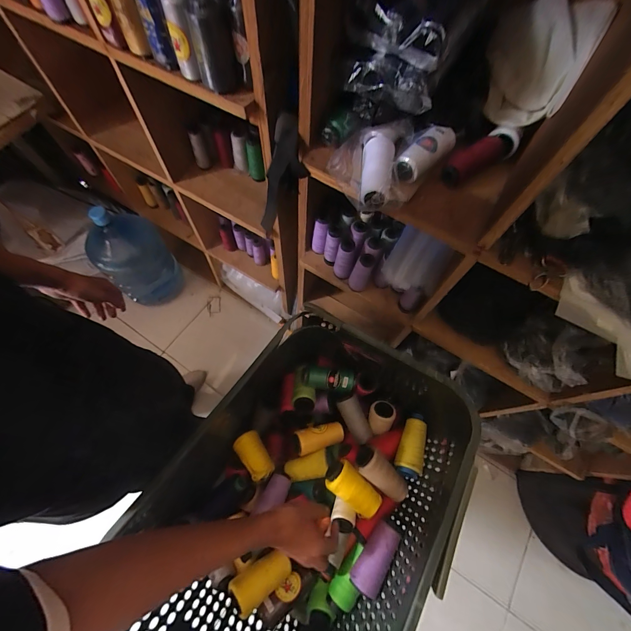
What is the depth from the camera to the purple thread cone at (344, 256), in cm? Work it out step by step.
Opposite edges: (350, 238), (339, 279)
True span across the line of sight ≈ 10.1 cm
Apparent span = √((350 − 339)² + (279 − 238)²) = 42 px
Focal length ≈ 300 px
Distance from the camera = focal length × true span / apparent span = 300 × 10.1 / 42 = 72.1 cm
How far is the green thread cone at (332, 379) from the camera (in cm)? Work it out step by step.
Opposite edges: (303, 376), (355, 384)
True span across the line of sight ≈ 11.5 cm
Apparent span = √((355 − 303)² + (384 − 376)²) = 53 px
Distance from the camera = focal length × true span / apparent span = 300 × 11.5 / 53 = 65.1 cm
